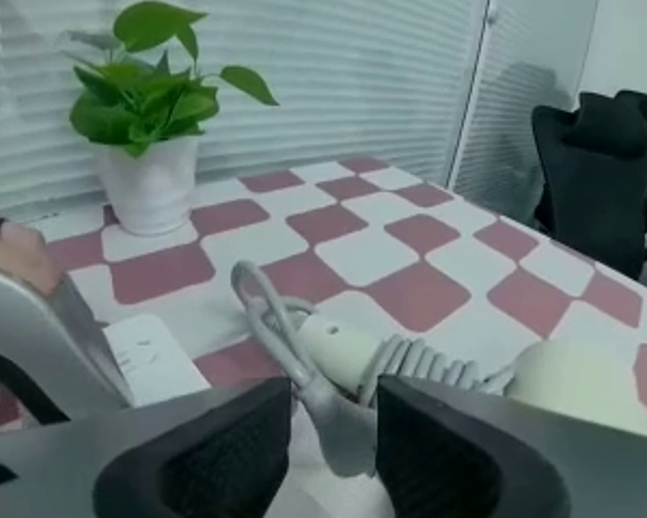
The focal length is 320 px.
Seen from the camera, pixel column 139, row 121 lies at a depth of 22.8 centimetres.
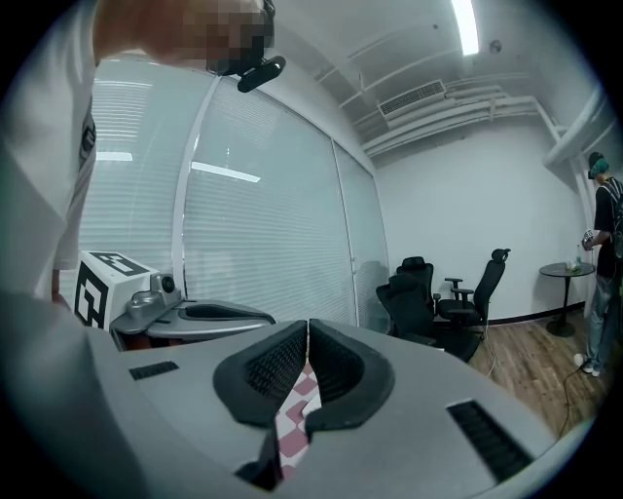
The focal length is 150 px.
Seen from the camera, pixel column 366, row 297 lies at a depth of 126.4 centimetres.
